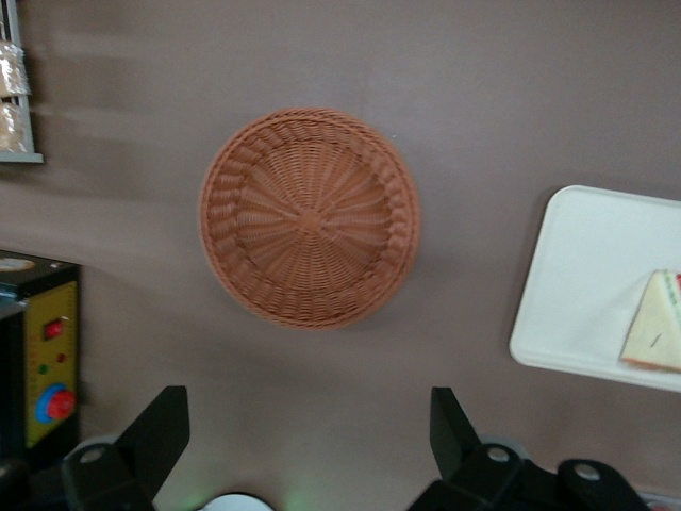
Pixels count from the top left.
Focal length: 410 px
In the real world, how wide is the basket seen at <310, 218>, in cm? 29.1 centimetres
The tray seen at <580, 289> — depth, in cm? 58.6 centimetres
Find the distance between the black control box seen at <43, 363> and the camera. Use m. 0.580 metres
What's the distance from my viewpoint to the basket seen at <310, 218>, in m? 0.584 metres
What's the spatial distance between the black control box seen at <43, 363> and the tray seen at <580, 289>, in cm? 77.0 centimetres
